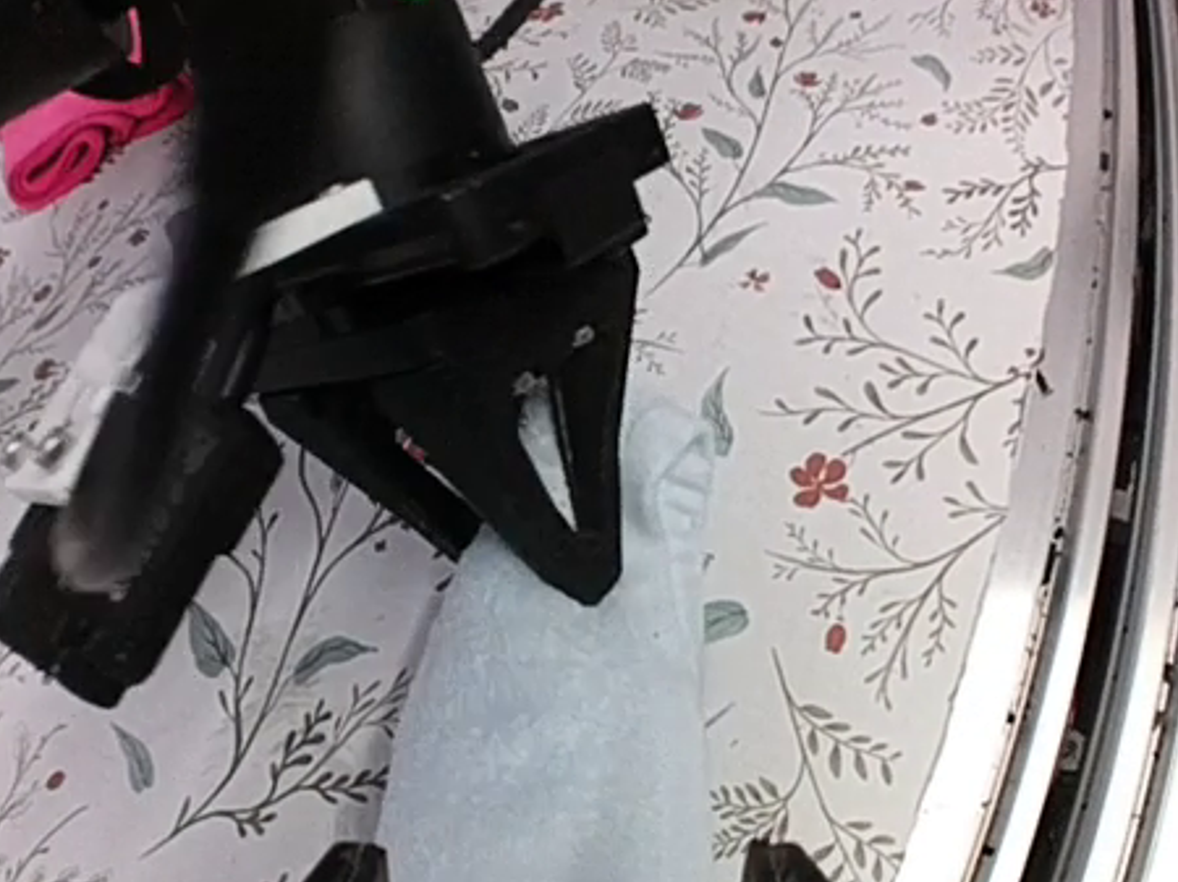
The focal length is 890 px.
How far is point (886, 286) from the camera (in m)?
0.290
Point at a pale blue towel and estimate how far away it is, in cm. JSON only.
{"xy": [571, 812], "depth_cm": 17.1}
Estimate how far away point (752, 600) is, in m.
0.240
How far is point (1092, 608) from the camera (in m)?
0.229
